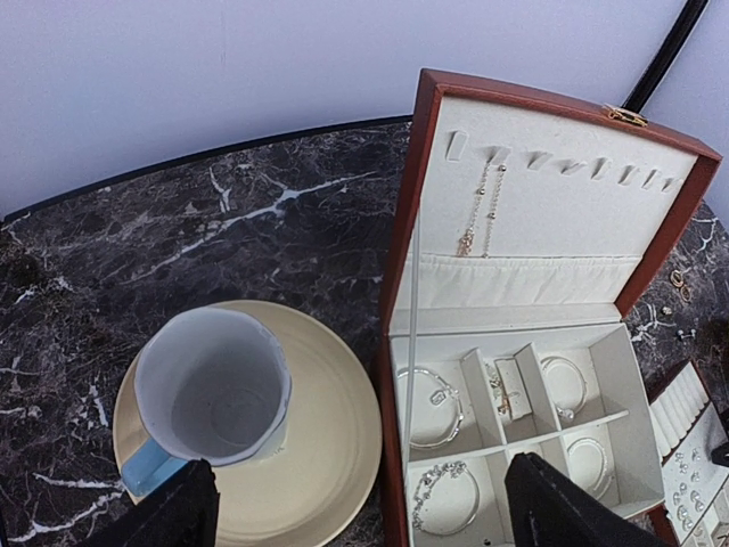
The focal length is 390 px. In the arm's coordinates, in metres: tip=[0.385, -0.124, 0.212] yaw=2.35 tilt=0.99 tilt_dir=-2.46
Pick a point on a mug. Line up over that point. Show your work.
Mug: at (211, 376)
Spot straight below the gripper: (325, 492)
Offset right in the image ≈ -0.081 m
Offset up in the image ≈ 0.072 m
Image right, in the arm's axes = (cos(yaw), sin(yaw)) = (cos(2.35), sin(2.35)) = (-0.703, 0.711)
Image up, in the arm's axes = (-sin(yaw), cos(yaw)) = (-0.711, -0.703)
Move = offset right × image right + offset up × image up = -0.081 × (-0.703, 0.711) + 0.072 × (-0.711, -0.703) = (0.006, -0.108) m
Target = tip + move = (0.385, -0.124) + (0.006, -0.108) = (0.391, -0.232) m
Distance to move = √(0.006² + (-0.108)²) = 0.108 m
Lined up before the move (within 0.02 m)? 0.108 ≥ 0.02, so no
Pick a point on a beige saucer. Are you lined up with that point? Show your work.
Beige saucer: at (297, 496)
Spot straight below the gripper: (325, 492)
Offset right in the image ≈ -0.020 m
Offset up in the image ≈ -0.004 m
Image right, in the arm's axes = (cos(yaw), sin(yaw)) = (cos(2.35), sin(2.35)) = (-0.703, 0.711)
Image up, in the arm's axes = (-sin(yaw), cos(yaw)) = (-0.711, -0.703)
Move = offset right × image right + offset up × image up = -0.020 × (-0.703, 0.711) + (-0.004) × (-0.711, -0.703) = (0.017, -0.011) m
Target = tip + move = (0.385, -0.124) + (0.017, -0.011) = (0.402, -0.135) m
Distance to move = √(0.017² + (-0.011)²) = 0.02025 m
Lined up (within 0.02 m)? 0.02025 ≥ 0.02, so no
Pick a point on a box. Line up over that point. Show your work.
Box: at (545, 204)
Spot straight below the gripper: (325, 492)
Offset right in the image ≈ 0.125 m
Offset up in the image ≈ 0.152 m
Image right, in the arm's axes = (cos(yaw), sin(yaw)) = (cos(2.35), sin(2.35)) = (-0.703, 0.711)
Image up, in the arm's axes = (-sin(yaw), cos(yaw)) = (-0.711, -0.703)
Move = offset right × image right + offset up × image up = 0.125 × (-0.703, 0.711) + 0.152 × (-0.711, -0.703) = (-0.196, -0.018) m
Target = tip + move = (0.385, -0.124) + (-0.196, -0.018) = (0.189, -0.142) m
Distance to move = √((-0.196)² + (-0.018)²) = 0.197 m
Lined up before the move (within 0.02 m)? 0.197 ≥ 0.02, so no
